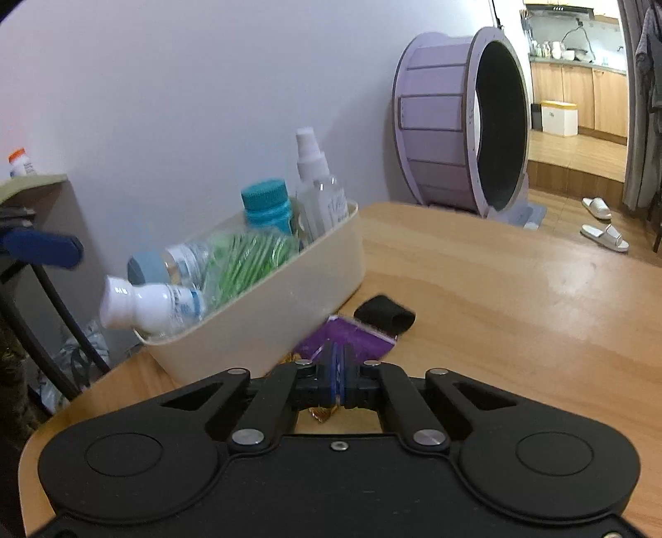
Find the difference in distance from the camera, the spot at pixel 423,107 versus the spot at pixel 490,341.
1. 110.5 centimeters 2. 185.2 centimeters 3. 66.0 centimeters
3

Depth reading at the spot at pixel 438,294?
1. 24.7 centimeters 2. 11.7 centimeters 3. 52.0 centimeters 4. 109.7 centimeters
1

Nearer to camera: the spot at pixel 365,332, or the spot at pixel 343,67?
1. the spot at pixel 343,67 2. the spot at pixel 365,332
2

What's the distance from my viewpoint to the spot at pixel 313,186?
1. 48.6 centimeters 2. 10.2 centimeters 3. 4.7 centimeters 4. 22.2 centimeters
4

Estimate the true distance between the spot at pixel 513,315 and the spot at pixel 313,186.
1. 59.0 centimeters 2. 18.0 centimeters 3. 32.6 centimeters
2

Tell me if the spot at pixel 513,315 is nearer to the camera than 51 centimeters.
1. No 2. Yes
2

